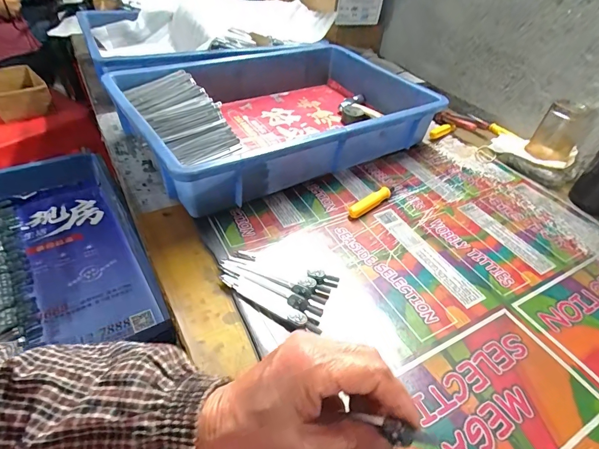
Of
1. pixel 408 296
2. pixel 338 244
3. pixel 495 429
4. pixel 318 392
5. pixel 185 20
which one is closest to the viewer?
pixel 318 392

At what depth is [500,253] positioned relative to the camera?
42.5cm

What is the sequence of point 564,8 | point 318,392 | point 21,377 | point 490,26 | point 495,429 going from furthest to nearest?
1. point 490,26
2. point 564,8
3. point 495,429
4. point 21,377
5. point 318,392

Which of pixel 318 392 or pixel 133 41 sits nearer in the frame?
pixel 318 392

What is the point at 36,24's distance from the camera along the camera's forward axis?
1.150 meters

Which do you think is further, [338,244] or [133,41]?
[133,41]

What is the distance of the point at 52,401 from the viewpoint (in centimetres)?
21.9

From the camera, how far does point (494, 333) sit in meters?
0.342

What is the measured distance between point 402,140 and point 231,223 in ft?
0.963

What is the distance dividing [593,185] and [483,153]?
0.508 feet

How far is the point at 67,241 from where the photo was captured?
1.963ft

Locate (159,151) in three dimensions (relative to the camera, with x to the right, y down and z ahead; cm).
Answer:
(-14.3, -7.5, 37.0)

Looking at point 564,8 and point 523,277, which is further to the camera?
point 564,8

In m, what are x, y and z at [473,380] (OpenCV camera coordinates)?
(0.147, 0.132, 0.306)

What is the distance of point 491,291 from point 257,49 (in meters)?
0.531

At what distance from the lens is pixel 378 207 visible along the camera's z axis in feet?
1.526

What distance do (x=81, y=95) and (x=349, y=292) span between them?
1.418 m

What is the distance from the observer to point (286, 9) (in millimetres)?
800

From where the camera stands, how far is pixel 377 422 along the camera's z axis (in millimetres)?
207

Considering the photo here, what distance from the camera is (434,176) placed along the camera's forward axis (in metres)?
0.532

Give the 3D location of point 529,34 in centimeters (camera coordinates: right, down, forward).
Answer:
(35.8, -29.6, 56.2)

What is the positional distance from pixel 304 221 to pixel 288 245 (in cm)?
5.2

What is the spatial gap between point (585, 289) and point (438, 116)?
1.227 feet
